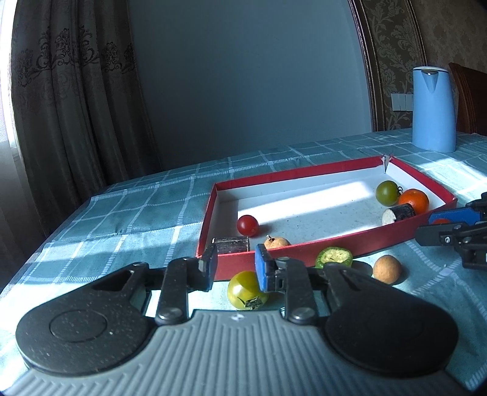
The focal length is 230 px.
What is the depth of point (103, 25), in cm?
80.3
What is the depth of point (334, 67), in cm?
94.8
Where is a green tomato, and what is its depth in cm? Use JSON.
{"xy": [388, 193], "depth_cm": 25.3}
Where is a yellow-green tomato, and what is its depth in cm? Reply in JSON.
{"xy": [244, 293], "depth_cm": 15.5}
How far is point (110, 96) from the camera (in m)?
0.966
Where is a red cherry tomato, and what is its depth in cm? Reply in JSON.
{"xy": [247, 224], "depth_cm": 26.0}
